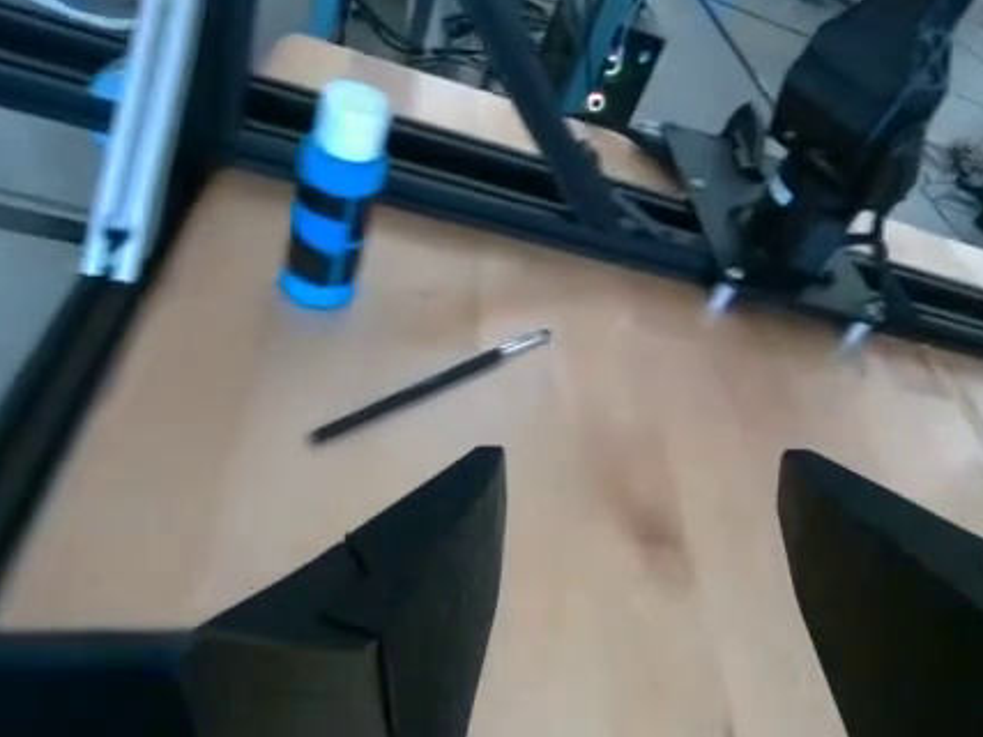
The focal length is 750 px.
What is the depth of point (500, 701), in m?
0.246
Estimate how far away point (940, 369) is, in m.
0.524
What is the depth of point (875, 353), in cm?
50.7
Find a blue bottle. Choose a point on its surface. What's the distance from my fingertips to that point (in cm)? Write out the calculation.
Where the fingertips would meet: pixel (653, 481), depth: about 10.9 cm
Blue bottle: pixel (341, 150), depth: about 29.5 cm
Ahead = object depth - fingertip depth = 29.5 - 10.9 = 18.6 cm
Right of the fingertips: about -10.5 cm
Down from the fingertips: about -9.9 cm
Distance = sqrt(ahead^2 + right^2 + down^2) = sqrt(18.6^2 + (-10.5)^2 + (-9.9)^2) = 23.5 cm
